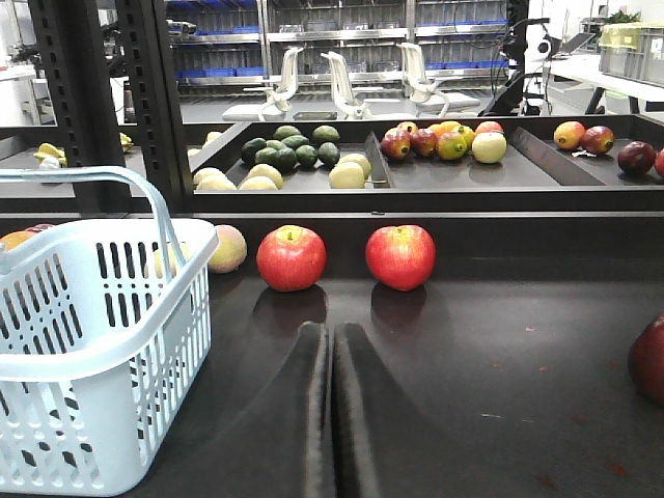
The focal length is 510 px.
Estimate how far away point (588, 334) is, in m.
0.609
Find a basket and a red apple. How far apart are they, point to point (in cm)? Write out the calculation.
Basket: at (128, 376), depth ≈ 38.2 cm
Red apple: at (399, 251), depth ≈ 69.0 cm
Difference across the image ≈ 25.6 cm
Depth difference = 69.0 − 38.2 = 30.8 cm
Straight-line distance = √(difference across the image² + depth difference²) = √(25.6² + 30.8²) = 40.0 cm
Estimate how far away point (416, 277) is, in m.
0.701
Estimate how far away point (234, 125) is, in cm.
156.7
